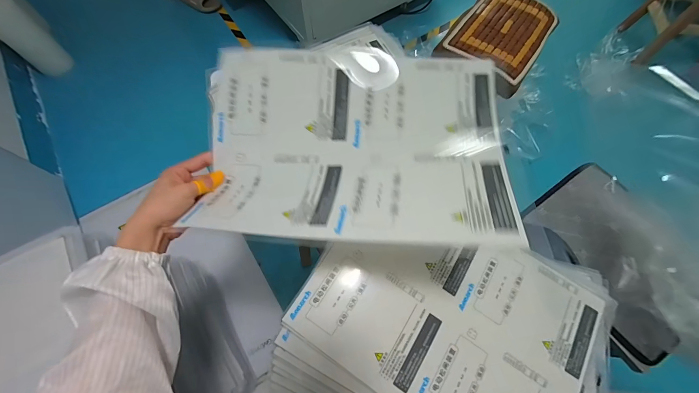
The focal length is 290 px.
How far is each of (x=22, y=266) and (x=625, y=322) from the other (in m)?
1.136

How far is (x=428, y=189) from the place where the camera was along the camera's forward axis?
32.5 centimetres

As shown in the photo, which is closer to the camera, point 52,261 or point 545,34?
point 52,261

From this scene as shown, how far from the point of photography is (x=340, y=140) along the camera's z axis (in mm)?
394

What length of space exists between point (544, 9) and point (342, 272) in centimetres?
98.9

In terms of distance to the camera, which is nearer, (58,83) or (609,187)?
(609,187)

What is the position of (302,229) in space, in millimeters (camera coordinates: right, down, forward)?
(-49, 35, 309)

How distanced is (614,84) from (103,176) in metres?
2.504

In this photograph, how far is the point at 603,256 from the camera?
57.2cm

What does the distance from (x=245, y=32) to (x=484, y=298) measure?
66.71 inches

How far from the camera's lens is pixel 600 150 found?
1144mm

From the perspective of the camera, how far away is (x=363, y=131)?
39.2 cm

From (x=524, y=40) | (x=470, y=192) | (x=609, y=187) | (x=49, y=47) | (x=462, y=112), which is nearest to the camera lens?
(x=470, y=192)

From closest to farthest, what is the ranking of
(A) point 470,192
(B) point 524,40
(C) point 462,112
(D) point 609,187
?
(A) point 470,192
(C) point 462,112
(D) point 609,187
(B) point 524,40

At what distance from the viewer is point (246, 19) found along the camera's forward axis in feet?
5.225

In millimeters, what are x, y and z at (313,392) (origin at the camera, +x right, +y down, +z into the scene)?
(-44, 241, 361)

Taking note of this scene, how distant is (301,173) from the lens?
1.249 ft

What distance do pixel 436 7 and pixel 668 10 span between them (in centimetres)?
104.5

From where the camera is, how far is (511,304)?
414 mm

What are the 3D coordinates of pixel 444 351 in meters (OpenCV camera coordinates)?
(0.123, 0.202, 0.382)

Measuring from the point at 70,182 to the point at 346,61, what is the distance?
1.597 m

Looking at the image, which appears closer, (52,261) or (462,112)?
(462,112)

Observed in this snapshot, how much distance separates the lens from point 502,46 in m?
0.804
